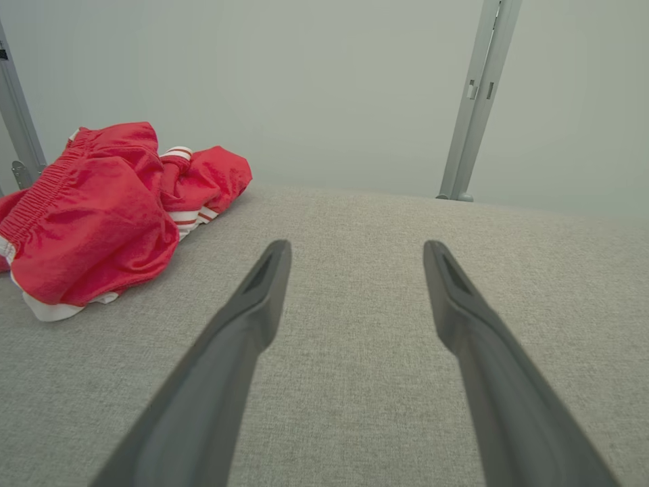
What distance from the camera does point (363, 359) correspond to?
0.750ft

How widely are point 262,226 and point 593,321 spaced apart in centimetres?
32.2

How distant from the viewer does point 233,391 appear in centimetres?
6.9

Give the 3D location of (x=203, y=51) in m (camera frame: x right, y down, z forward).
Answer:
(-0.244, -0.386, 0.660)

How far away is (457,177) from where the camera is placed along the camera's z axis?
0.774 metres

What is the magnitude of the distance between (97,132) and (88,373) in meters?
0.207

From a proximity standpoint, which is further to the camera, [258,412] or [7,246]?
[7,246]

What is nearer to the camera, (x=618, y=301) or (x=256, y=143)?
(x=618, y=301)

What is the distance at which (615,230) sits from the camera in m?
0.411

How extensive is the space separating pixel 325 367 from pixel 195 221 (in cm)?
19.5

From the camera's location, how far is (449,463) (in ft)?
0.589

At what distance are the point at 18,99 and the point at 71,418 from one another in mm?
846

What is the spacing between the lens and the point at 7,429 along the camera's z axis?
0.191m

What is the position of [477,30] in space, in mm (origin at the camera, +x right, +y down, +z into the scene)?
(300, -420, 609)

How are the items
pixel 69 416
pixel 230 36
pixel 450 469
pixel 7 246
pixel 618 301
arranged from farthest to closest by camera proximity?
1. pixel 230 36
2. pixel 618 301
3. pixel 7 246
4. pixel 69 416
5. pixel 450 469

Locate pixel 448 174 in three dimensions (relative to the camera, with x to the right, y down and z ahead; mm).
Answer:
(297, -166, 768)

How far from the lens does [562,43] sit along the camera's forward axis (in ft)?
1.987

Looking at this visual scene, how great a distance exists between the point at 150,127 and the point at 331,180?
0.518m

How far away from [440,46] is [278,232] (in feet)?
1.791

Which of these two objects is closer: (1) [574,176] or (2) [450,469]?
(2) [450,469]

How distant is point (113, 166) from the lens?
264 millimetres

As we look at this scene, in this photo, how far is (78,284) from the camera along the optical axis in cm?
24.7

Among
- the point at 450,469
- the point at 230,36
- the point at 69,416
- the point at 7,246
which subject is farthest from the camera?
the point at 230,36
